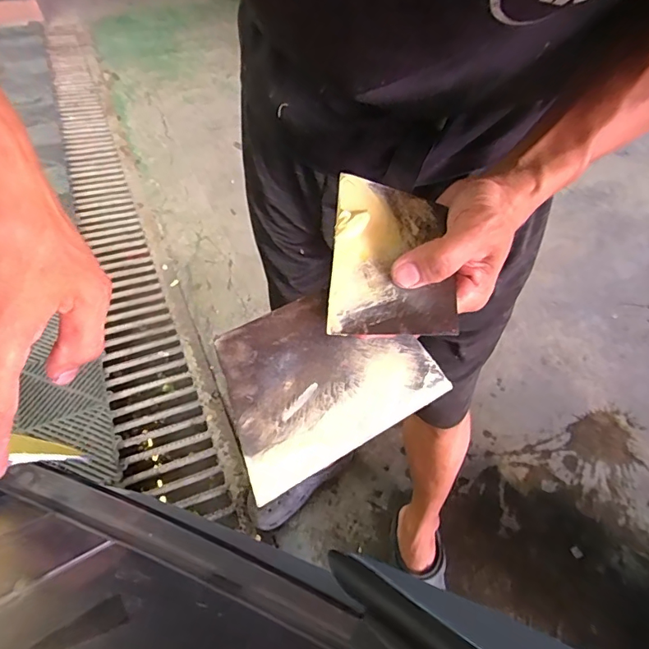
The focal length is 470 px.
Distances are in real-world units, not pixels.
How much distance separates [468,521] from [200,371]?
2.470ft

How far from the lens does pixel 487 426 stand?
114.6 cm

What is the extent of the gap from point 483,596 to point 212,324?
970 millimetres

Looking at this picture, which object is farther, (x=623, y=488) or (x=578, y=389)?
(x=578, y=389)

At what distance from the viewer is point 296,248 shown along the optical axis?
61.4cm

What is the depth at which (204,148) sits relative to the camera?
201.7cm

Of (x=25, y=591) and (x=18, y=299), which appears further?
(x=25, y=591)

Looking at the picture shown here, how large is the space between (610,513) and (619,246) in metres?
1.168

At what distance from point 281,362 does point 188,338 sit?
44.10 inches

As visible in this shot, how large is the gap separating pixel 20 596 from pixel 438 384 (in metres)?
0.270

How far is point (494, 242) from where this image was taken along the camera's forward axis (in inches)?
11.79

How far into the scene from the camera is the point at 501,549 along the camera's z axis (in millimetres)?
946

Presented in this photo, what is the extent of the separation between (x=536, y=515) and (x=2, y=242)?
1.086m

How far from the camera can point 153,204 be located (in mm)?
1759

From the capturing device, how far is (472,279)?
31.3cm

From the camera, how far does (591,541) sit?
3.307 feet

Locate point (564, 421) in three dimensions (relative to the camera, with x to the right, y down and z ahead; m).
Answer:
(0.614, 0.247, 1.203)

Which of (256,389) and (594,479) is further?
(594,479)

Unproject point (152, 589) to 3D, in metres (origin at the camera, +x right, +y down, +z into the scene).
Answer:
(-0.098, 0.151, 0.269)

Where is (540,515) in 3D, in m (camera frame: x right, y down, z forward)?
(0.466, 0.411, 1.012)

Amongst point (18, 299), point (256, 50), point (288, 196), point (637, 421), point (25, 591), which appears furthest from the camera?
point (637, 421)

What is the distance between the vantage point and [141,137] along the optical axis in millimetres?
2140

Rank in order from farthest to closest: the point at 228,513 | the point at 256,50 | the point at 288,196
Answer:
the point at 228,513
the point at 288,196
the point at 256,50
